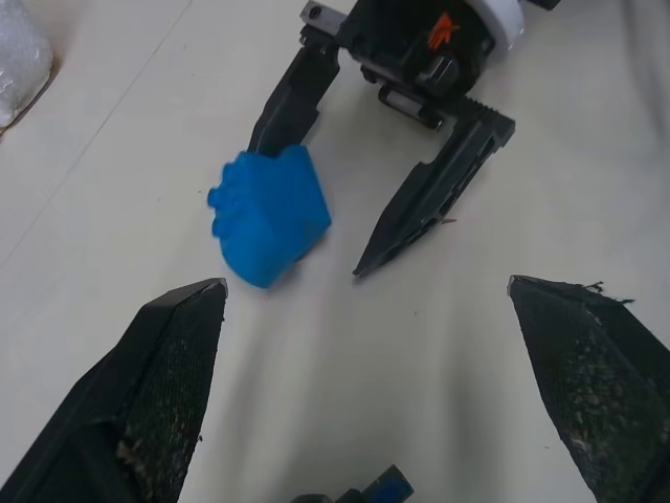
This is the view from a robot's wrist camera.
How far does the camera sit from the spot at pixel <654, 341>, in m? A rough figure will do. Somewhere near 0.06 m.
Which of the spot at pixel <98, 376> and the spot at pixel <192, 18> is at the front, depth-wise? The spot at pixel <98, 376> is closer.
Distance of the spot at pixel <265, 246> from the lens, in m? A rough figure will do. Close to 0.16 m.
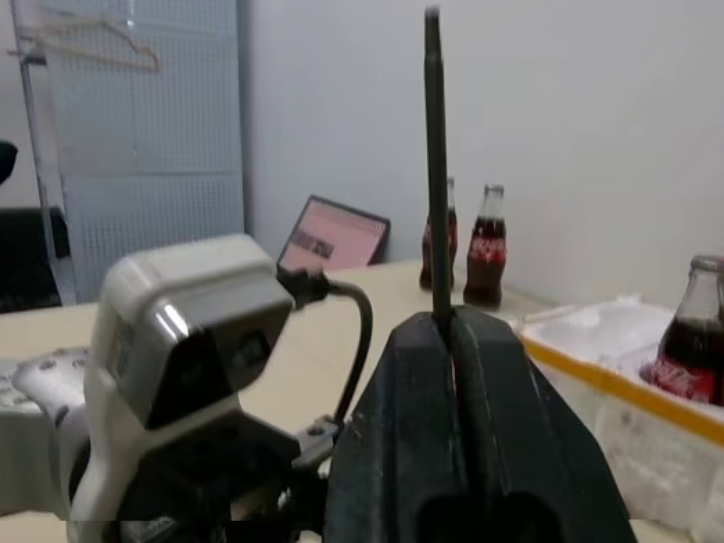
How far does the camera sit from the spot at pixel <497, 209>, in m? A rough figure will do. Somewhere near 0.74 m.
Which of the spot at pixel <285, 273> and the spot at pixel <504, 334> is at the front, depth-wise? The spot at pixel <504, 334> is closer.
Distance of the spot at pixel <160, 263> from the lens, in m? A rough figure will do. Close to 0.15 m.
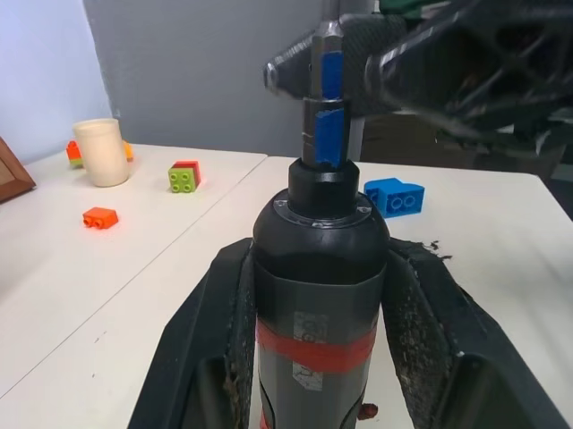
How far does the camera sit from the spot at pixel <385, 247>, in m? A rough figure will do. Somewhere near 0.08 m.
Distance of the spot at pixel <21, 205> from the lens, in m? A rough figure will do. Close to 0.47 m.
